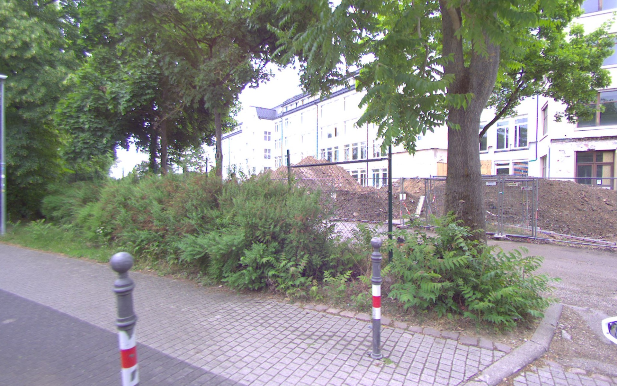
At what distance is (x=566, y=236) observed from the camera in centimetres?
1096

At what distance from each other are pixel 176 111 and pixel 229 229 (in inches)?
233

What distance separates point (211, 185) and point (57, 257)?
3878 millimetres

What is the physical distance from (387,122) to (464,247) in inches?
68.7

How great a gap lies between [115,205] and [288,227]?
13.6 feet

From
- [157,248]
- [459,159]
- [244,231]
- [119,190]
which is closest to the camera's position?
[459,159]

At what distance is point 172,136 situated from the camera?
1405 cm

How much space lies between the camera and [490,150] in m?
33.3

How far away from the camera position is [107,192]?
21.8ft

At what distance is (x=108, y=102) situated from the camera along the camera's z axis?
8398 mm

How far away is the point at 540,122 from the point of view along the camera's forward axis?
2858cm

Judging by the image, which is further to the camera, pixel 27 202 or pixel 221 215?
pixel 27 202

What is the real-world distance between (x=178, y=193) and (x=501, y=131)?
34.9 meters

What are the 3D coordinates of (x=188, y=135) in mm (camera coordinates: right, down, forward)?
(-5424, -2550, 14037)

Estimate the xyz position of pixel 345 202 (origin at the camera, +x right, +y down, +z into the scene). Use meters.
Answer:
(1.83, 0.38, 16.88)

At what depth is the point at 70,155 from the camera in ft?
29.7

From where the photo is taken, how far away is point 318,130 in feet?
192

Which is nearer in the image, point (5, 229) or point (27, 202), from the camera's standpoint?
point (5, 229)

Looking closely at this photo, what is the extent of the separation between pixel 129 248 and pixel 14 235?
18.8ft

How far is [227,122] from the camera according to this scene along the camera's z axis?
58.1ft

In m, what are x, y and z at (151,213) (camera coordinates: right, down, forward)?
(-2.83, 0.31, 5.62)

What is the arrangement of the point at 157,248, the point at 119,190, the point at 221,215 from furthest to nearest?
the point at 119,190 > the point at 157,248 > the point at 221,215

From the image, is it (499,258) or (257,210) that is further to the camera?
(499,258)
